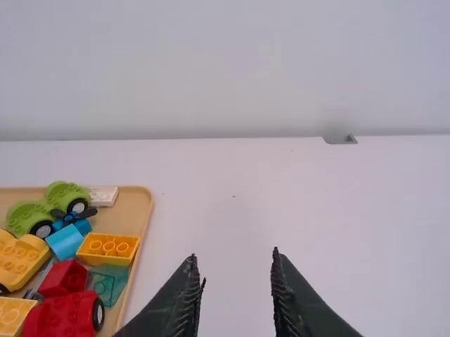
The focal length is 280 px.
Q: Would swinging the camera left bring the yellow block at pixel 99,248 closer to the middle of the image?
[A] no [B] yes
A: [B] yes
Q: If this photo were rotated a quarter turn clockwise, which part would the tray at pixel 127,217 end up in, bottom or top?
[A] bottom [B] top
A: [B] top
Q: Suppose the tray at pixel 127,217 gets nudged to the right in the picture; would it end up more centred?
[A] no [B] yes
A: [B] yes
